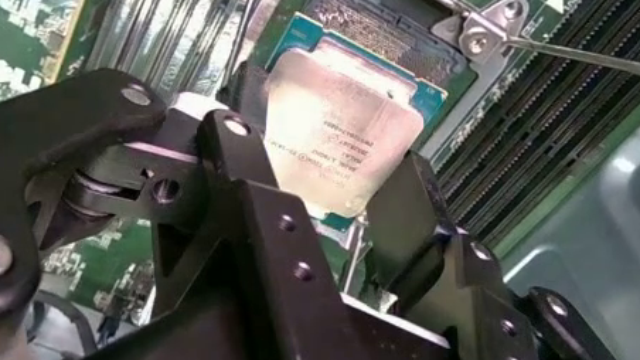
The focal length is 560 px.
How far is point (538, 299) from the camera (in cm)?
11.5
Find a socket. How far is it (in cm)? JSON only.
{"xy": [381, 16], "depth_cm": 16.6}
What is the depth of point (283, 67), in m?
0.139
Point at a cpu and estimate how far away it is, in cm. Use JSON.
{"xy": [343, 133], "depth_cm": 14.7}
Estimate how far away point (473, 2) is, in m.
0.165
